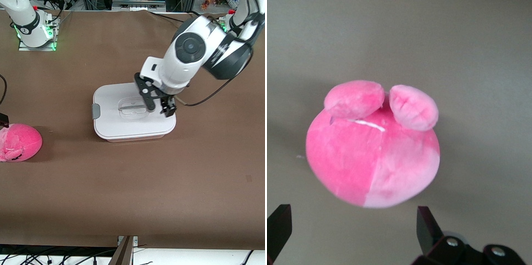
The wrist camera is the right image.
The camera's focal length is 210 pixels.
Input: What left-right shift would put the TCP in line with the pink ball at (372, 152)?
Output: Right: 0.013 m
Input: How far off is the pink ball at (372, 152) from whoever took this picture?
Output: About 0.234 m
